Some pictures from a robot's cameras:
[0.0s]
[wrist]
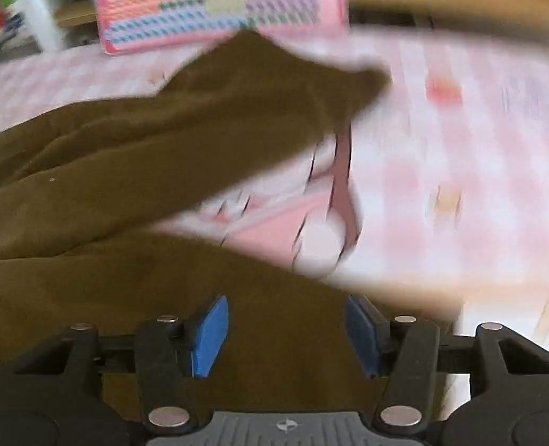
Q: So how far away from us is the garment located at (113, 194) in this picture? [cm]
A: 27.7 cm
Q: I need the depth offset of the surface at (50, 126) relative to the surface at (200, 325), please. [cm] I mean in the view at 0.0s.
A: 22.0 cm
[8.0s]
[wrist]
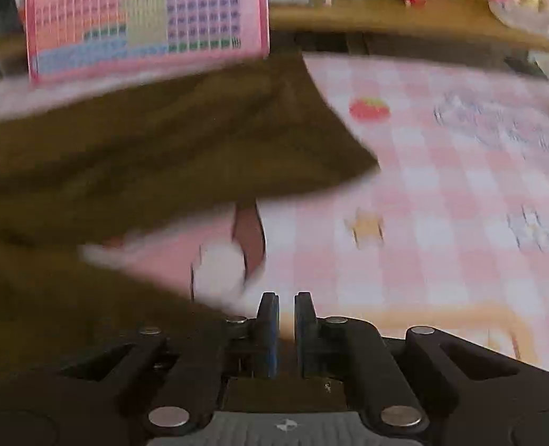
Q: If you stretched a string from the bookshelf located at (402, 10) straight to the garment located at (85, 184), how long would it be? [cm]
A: 40.6 cm
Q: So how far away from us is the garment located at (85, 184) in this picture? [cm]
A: 25.9 cm
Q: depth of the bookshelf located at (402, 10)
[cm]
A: 41.6 cm
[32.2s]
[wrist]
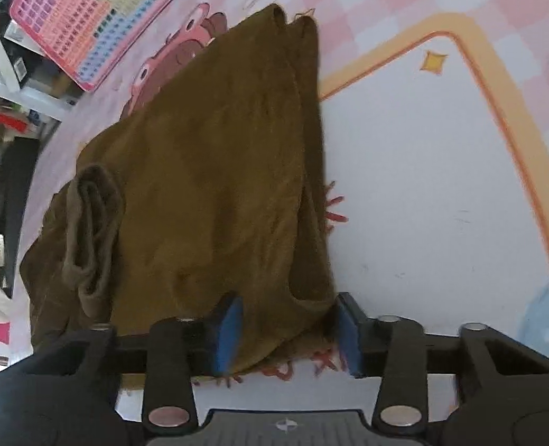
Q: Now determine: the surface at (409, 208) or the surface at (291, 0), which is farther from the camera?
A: the surface at (291, 0)
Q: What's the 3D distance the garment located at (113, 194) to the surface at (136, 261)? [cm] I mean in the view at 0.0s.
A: 6.0 cm
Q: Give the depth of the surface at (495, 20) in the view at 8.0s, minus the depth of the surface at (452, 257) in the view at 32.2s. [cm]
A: 26.2 cm
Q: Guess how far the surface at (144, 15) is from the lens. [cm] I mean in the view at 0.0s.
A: 42.3 cm
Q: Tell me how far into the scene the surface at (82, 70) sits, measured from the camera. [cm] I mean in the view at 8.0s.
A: 41.5 cm
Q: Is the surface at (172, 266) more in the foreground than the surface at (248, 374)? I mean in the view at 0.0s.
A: no
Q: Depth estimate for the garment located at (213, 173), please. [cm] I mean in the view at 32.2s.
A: 23.5 cm
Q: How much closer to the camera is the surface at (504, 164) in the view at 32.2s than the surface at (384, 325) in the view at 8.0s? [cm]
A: 7.1 cm
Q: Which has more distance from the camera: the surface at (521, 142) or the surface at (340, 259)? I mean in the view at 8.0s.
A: the surface at (521, 142)
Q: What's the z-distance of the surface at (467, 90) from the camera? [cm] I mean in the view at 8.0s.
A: 35.9 cm
